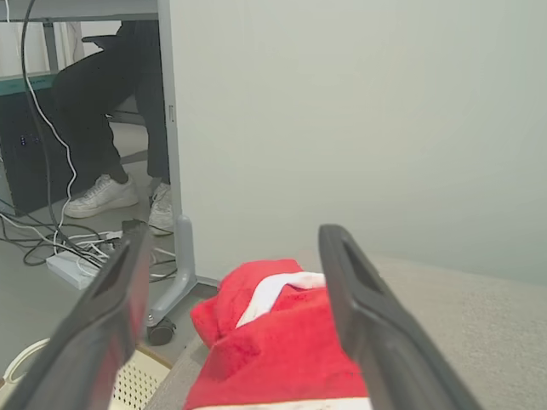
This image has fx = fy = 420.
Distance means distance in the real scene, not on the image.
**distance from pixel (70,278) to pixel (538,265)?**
I'd say 1.119 m.

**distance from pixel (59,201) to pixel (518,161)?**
I'd say 1.495 m.

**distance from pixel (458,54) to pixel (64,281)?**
I'd say 1.112 m.

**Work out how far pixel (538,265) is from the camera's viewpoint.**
Somewhere near 0.784 m.

